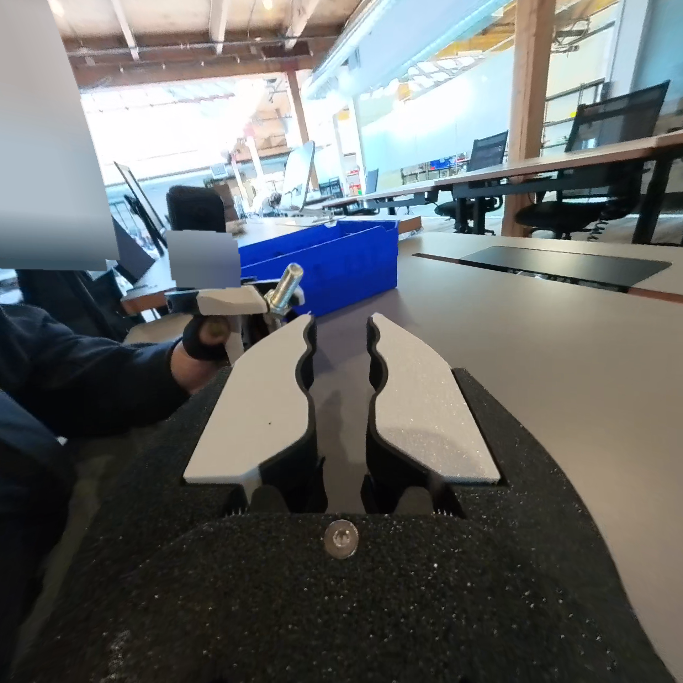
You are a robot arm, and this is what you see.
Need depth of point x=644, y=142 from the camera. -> 135.4 cm.
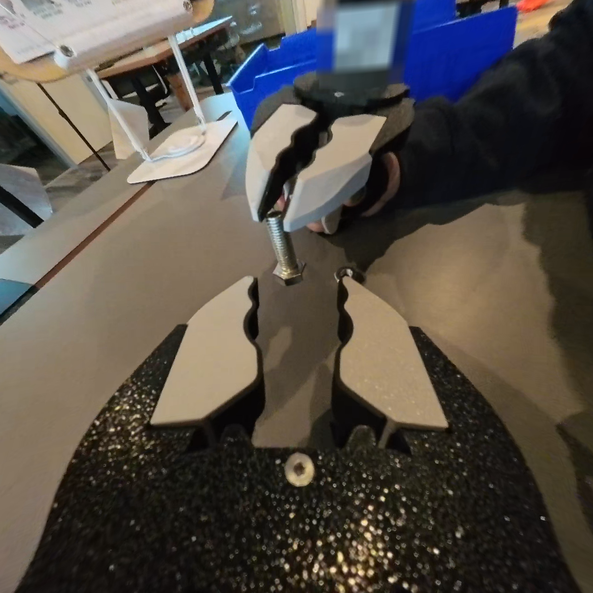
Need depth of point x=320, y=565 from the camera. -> 3.9 cm.
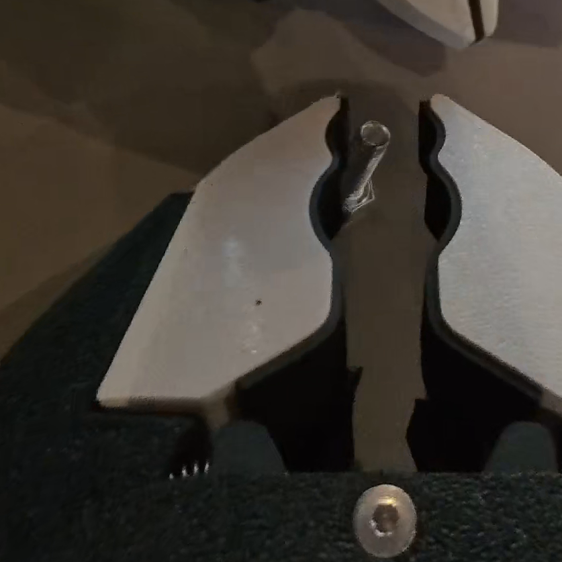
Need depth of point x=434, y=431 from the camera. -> 15.8 cm.
